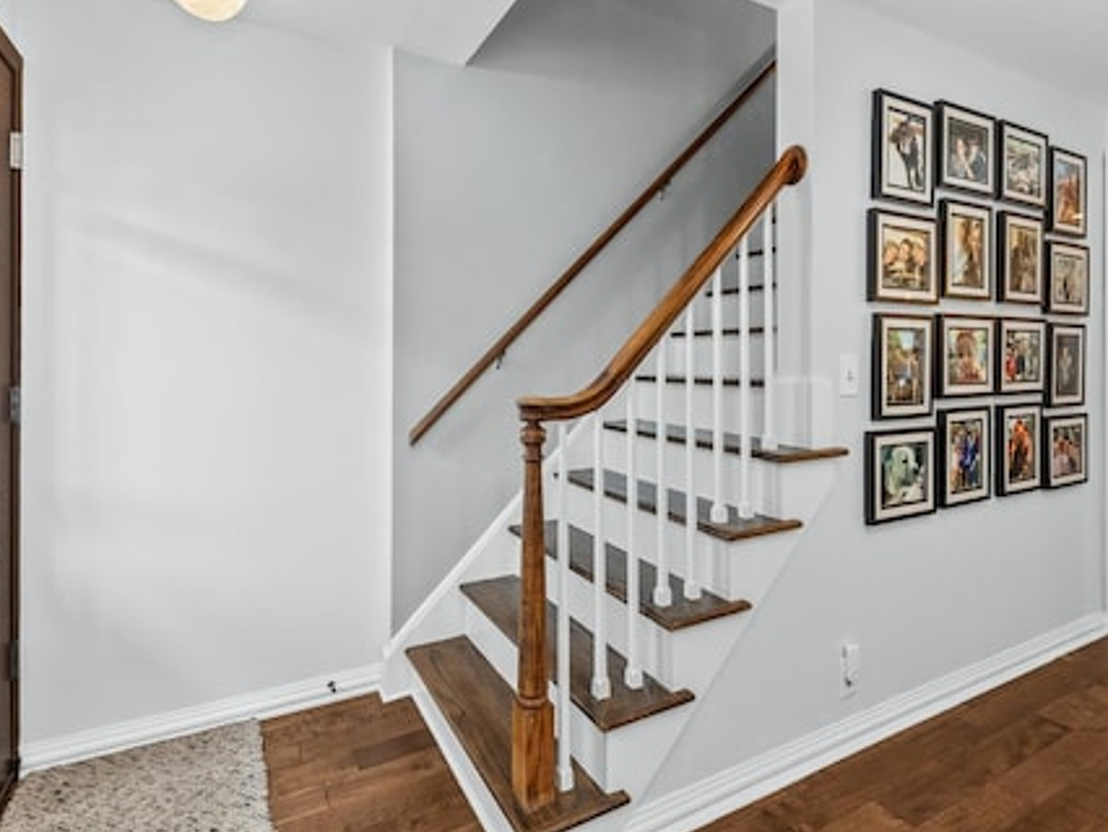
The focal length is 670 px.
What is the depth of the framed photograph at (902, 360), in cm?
212.7
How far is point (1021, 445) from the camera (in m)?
2.481
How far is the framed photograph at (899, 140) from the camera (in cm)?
211.1
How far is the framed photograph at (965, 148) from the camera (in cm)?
229.1
